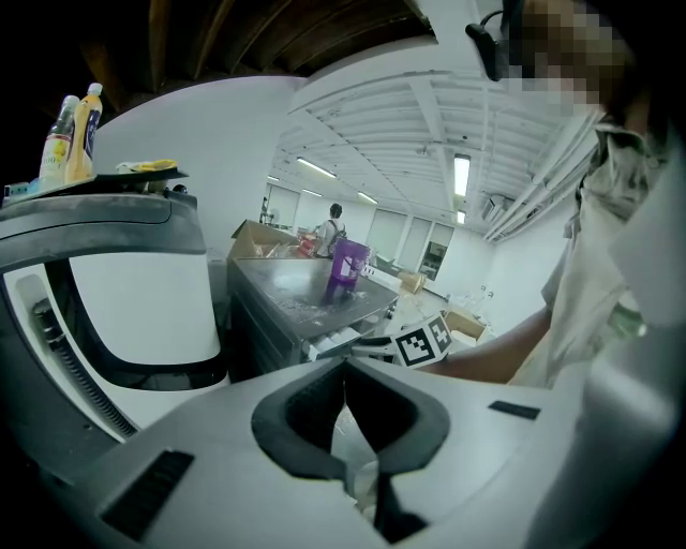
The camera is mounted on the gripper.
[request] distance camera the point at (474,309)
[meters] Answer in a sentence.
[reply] From the viewpoint of this photo, the point at (474,309) is 3.309m away.
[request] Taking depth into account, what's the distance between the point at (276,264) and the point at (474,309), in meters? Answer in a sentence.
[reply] Going straight from the point at (276,264) to the point at (474,309) covers 4.496m.
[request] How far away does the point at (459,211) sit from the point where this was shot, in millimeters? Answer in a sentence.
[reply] From the lens, the point at (459,211) is about 3385mm away.
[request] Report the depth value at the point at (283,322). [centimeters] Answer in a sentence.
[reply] The camera is separated from the point at (283,322) by 35.1cm.
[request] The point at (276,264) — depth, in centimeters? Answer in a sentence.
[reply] From the lens, the point at (276,264) is about 68.0cm away.
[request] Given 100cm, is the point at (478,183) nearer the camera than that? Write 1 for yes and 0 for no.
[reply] 0
